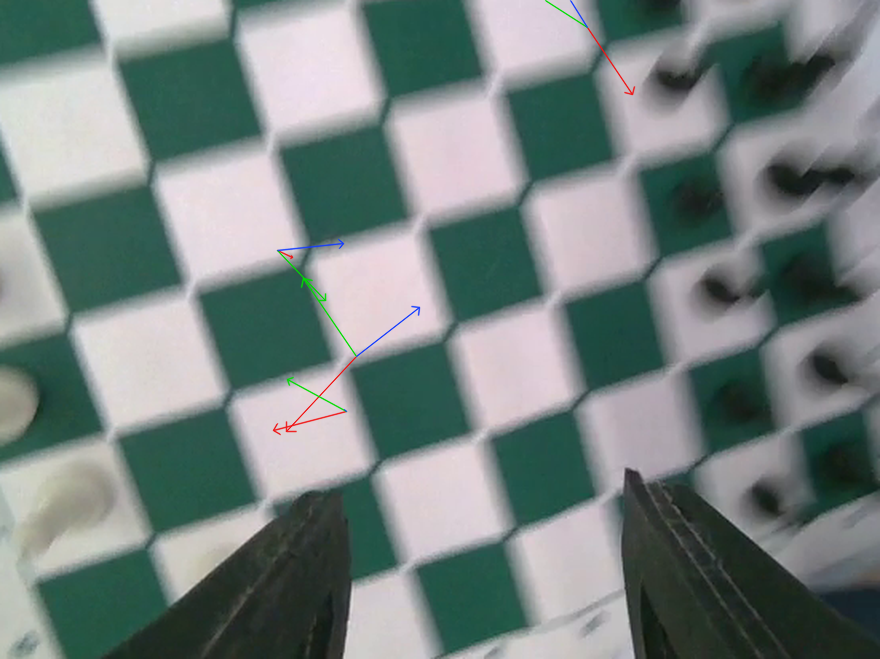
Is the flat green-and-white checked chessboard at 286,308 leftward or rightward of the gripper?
The flat green-and-white checked chessboard at 286,308 lies to the gripper's left.
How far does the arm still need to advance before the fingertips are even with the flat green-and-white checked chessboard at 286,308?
The remaining forward travel before the fingers are even with the flat green-and-white checked chessboard at 286,308 is 121 mm.
